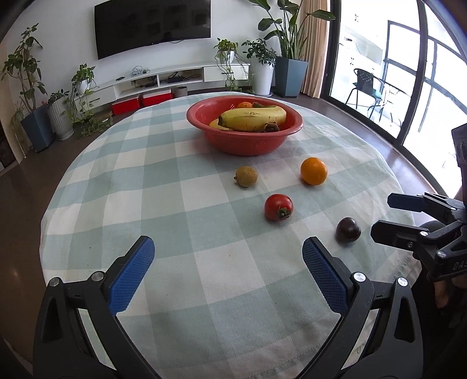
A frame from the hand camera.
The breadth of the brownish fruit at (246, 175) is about 2.8 cm.
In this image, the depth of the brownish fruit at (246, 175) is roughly 22.1 cm.
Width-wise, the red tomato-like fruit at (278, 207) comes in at 3.2 cm.
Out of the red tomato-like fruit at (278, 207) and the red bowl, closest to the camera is the red tomato-like fruit.
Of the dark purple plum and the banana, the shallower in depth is the dark purple plum.
